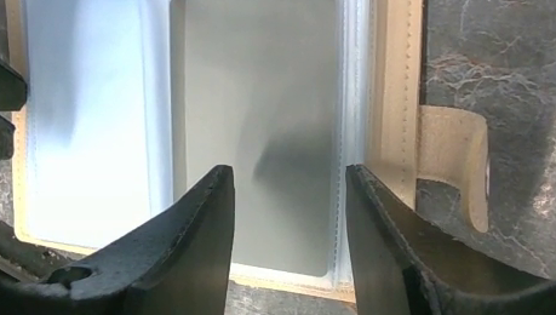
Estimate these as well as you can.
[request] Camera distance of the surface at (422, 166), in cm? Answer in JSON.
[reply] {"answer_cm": 15.2}
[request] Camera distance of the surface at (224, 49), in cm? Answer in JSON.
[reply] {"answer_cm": 16.6}
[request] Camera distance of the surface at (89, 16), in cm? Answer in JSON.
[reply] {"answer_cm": 18.4}
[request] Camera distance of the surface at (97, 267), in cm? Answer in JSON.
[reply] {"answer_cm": 8.0}
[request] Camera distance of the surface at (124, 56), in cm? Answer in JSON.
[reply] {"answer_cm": 18.0}
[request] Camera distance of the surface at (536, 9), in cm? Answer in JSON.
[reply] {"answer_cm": 13.2}
